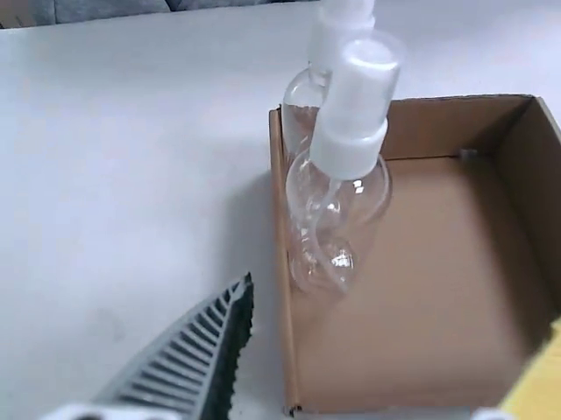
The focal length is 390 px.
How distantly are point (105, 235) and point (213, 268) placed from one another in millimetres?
70

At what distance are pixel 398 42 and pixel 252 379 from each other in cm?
27.9

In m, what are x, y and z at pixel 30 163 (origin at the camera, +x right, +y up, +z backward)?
(-0.169, 0.032, -0.266)

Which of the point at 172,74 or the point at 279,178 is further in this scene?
the point at 172,74

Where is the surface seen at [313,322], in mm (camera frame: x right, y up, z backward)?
(17, -59, -211)

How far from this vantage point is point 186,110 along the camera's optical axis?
0.947 ft

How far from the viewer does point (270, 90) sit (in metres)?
0.30

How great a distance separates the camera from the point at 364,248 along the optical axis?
232 millimetres

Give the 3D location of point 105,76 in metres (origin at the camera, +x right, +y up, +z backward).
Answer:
(-0.136, 0.104, -0.307)

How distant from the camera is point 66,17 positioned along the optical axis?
35.2 cm

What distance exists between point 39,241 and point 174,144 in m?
0.10

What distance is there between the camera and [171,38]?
0.33m

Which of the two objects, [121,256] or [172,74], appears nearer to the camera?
[121,256]

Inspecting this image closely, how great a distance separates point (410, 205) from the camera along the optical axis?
0.24 meters

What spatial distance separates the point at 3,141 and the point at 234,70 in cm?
17.2

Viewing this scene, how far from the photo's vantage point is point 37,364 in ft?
0.66

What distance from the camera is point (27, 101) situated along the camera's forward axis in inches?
11.62

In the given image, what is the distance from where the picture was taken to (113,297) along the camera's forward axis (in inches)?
8.63

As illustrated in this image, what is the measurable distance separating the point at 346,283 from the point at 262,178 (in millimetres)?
87

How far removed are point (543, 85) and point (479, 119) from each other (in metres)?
0.10
